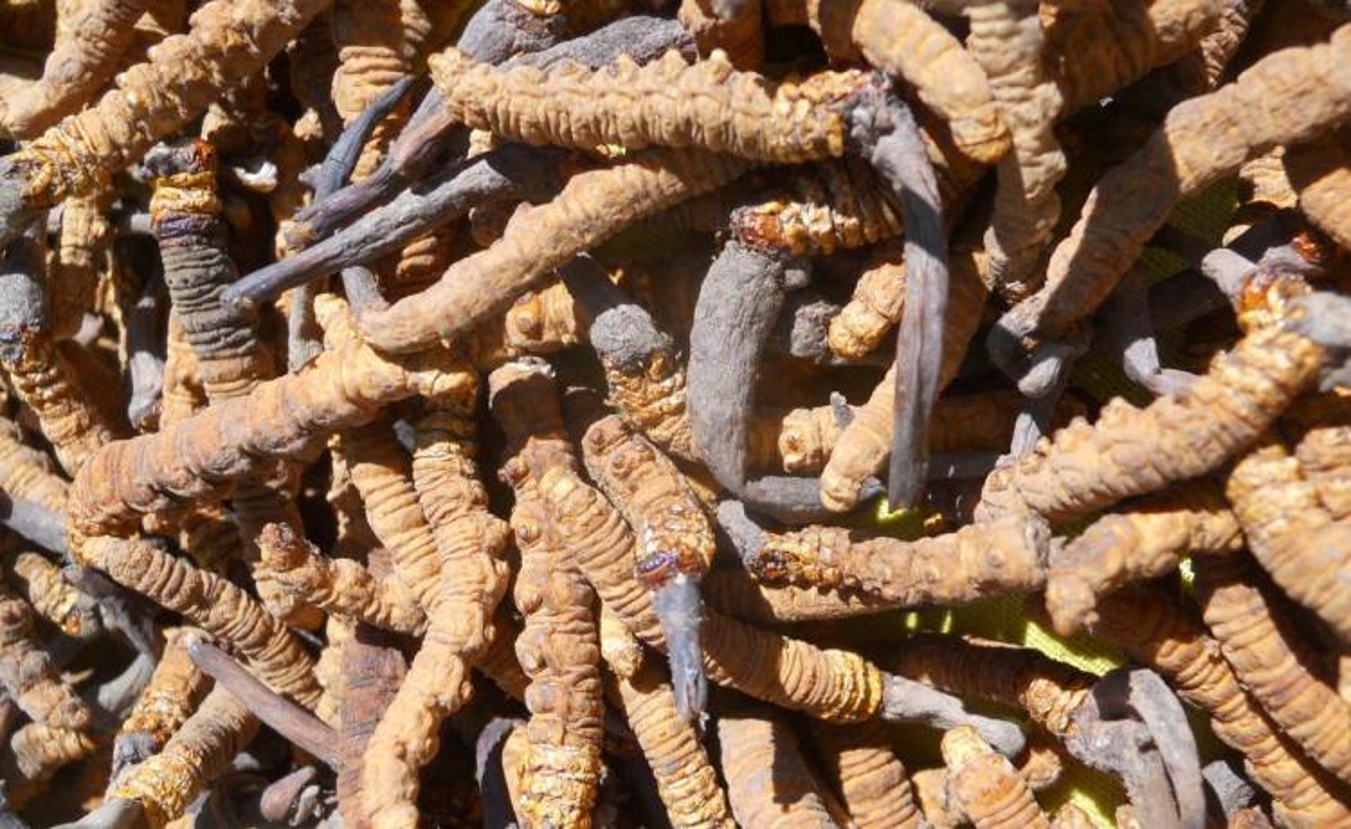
Would you mind estimating how wide the pointed fungal stalk near x=923, y=283 is (cm)?
0.4
Please, the length of the yarsagumba specimen near x=651, y=107 (cm)?
3.9
Across, is the yarsagumba specimen near x=651, y=107 bigger than 2 centimeters?
Nope.
